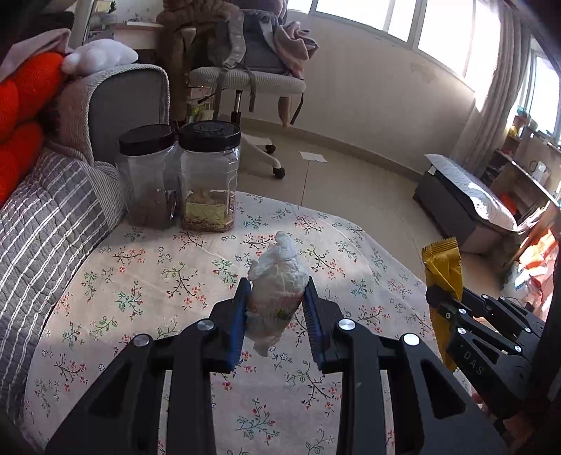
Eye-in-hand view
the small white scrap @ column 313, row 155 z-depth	139.1 cm
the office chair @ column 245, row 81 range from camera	62.4 cm
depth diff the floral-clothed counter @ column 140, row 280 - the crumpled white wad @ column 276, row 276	14.6 cm
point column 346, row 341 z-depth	6.9 cm
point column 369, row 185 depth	124.6 cm
